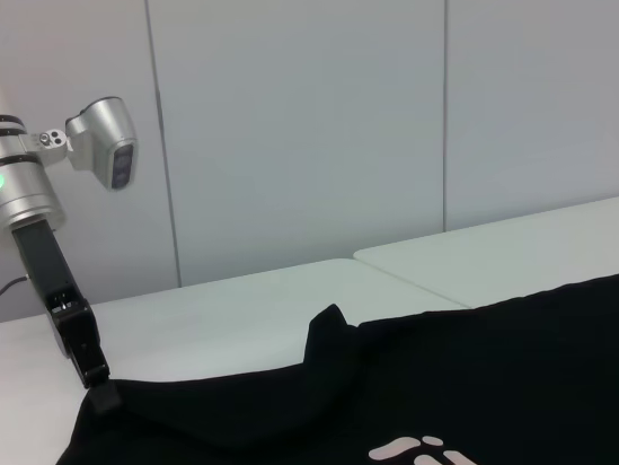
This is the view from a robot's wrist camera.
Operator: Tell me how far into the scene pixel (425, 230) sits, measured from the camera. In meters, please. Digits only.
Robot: 1.032
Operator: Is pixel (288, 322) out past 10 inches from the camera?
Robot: Yep
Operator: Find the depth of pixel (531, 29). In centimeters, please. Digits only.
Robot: 103.3
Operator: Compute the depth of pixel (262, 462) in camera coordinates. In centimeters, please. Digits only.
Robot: 43.8
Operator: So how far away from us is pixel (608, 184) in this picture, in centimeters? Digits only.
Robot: 116.5
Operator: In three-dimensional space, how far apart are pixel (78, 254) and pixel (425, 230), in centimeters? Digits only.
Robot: 49.8
